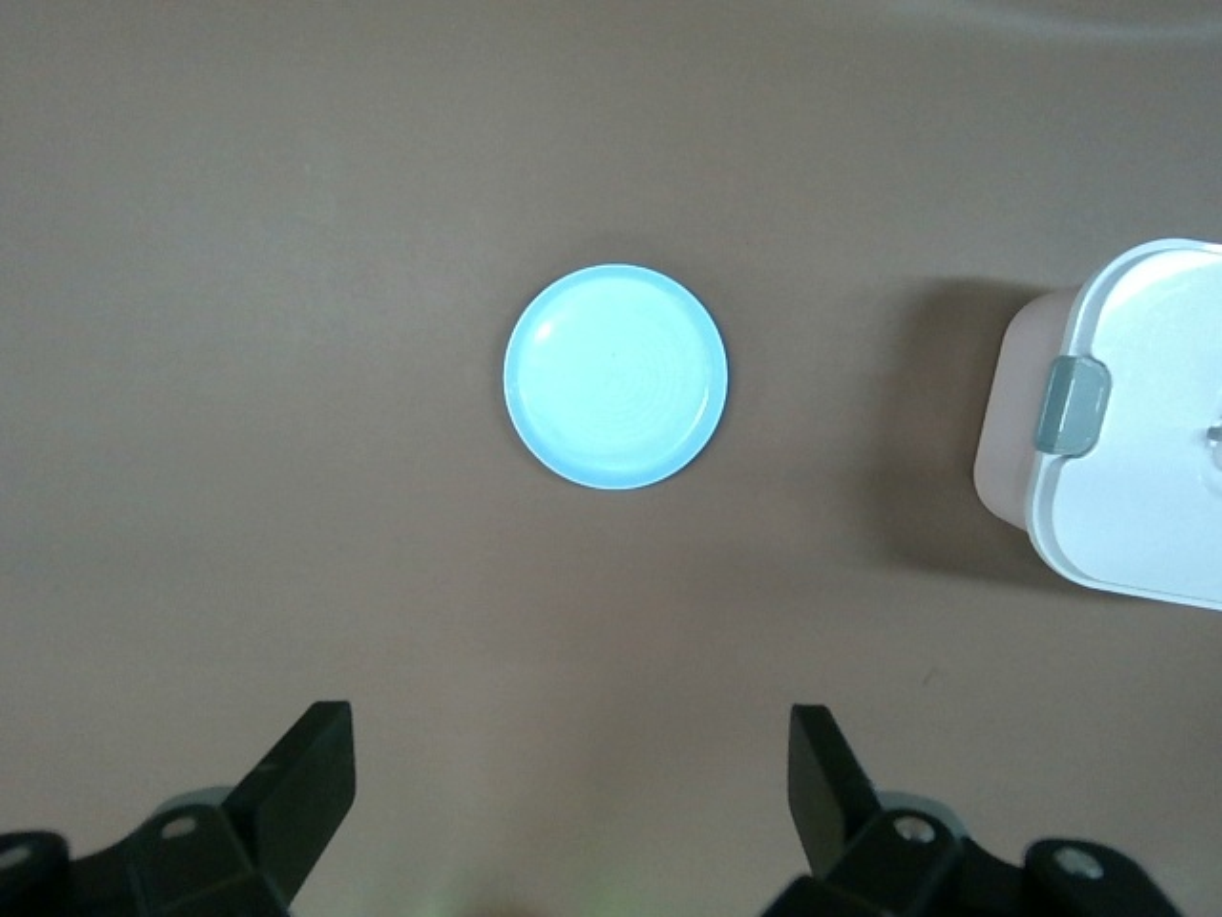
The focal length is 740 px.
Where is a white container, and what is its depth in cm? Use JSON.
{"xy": [1100, 440], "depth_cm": 48.9}
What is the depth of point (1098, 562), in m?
0.502
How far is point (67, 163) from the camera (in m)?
0.601
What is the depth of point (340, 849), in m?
0.689
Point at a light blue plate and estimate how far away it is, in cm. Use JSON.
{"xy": [617, 373], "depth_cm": 62.4}
